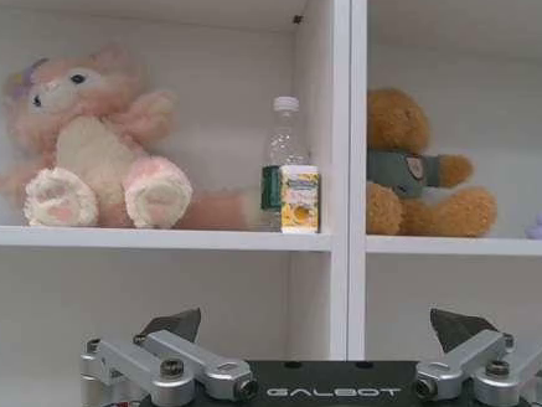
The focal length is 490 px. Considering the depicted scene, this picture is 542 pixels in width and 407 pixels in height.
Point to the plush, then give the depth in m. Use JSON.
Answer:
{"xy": [98, 143], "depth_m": 0.609}

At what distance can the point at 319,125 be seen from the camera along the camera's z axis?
58.6 cm

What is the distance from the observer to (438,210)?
23.64 inches

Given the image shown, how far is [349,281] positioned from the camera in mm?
513

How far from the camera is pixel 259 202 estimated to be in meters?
0.669

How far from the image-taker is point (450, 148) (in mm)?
802

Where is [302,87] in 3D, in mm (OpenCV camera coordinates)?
(45, -166, 697)

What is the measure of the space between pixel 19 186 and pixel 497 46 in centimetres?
74.4

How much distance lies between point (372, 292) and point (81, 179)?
45.3 centimetres

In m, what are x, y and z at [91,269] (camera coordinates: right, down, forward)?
(-0.254, 0.094, 0.698)

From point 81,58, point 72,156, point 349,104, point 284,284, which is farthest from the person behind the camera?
point 284,284

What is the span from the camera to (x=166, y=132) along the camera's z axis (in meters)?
0.630

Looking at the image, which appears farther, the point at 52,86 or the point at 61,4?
the point at 61,4

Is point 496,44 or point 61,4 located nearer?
point 61,4

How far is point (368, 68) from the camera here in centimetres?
78.9

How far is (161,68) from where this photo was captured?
0.739 m

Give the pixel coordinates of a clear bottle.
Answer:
(285, 139)

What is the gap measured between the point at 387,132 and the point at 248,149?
0.211 m

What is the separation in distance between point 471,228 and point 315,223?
0.194 m
